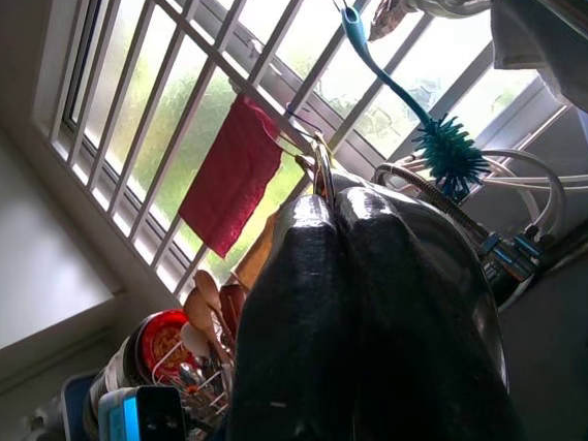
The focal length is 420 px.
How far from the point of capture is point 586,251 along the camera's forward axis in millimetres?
456

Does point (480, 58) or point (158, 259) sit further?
point (158, 259)

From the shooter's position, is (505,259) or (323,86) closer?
(505,259)

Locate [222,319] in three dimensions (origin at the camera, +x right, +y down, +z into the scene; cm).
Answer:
(-15.2, 21.1, 88.4)

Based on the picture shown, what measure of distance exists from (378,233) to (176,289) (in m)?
1.056

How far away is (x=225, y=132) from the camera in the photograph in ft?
2.691

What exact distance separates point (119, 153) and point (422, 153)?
0.925m

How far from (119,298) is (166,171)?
422 millimetres

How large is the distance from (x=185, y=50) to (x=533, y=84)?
2.246 feet

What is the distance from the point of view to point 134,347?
876mm

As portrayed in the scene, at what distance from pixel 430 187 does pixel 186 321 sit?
674 mm

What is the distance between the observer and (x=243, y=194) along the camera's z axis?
83.9 centimetres

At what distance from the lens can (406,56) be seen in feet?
2.018

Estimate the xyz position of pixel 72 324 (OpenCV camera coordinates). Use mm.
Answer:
(-590, 279, 1108)

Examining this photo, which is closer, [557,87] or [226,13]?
[557,87]

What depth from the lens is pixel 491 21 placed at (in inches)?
15.68

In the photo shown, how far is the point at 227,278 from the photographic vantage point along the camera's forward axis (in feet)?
3.266

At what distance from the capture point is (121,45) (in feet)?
3.315

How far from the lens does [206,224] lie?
93.4 cm

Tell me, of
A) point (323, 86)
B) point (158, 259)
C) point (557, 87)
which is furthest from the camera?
point (158, 259)

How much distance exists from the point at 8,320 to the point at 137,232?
1.168 feet

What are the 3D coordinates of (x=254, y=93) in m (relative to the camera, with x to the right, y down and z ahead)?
(-0.073, -0.238, 0.771)

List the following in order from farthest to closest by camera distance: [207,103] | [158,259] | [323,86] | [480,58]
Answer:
[158,259] → [207,103] → [323,86] → [480,58]
